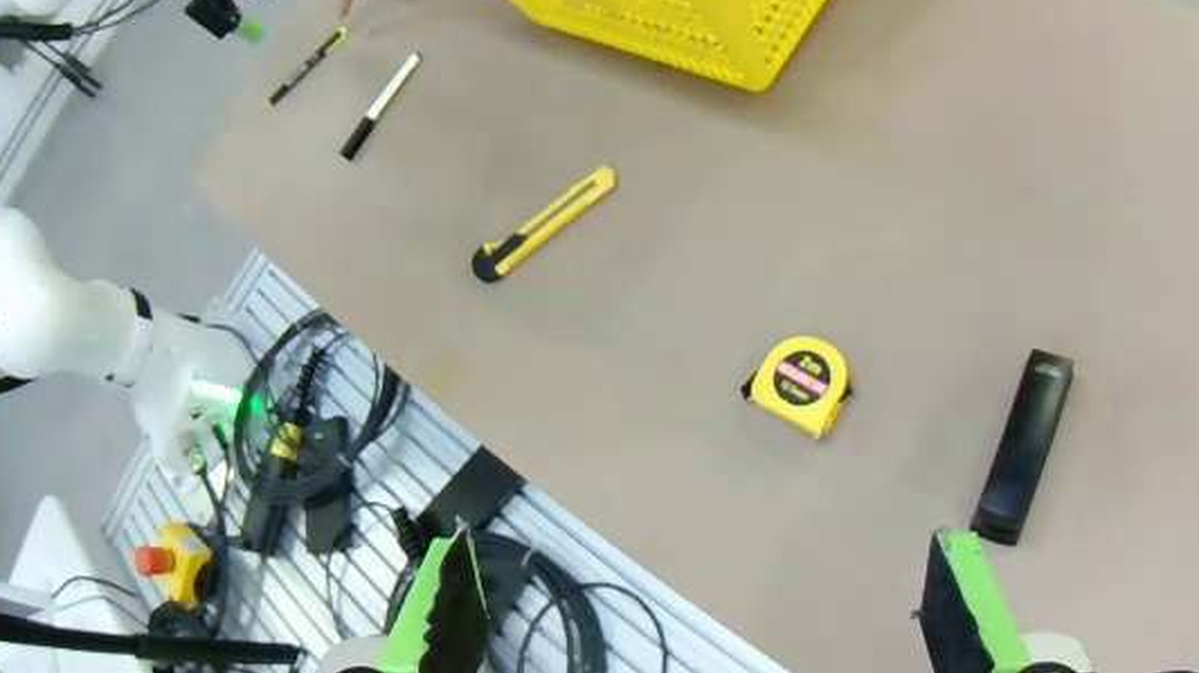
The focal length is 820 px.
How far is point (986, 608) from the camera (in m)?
0.108
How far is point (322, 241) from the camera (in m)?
0.776
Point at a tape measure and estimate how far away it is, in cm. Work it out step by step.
Position in the image: (799, 383)
Edge pixels: (765, 358), (841, 402)
Size in pixels = sqrt((841 - 765)^2 + (402 - 358)^2) = 88 px
Actual size ≈ 6.0 cm
Depth = focal length * actual size / size in pixels = 820 * 6.0 / 88 = 55.9 cm
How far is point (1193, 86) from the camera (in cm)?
53.7
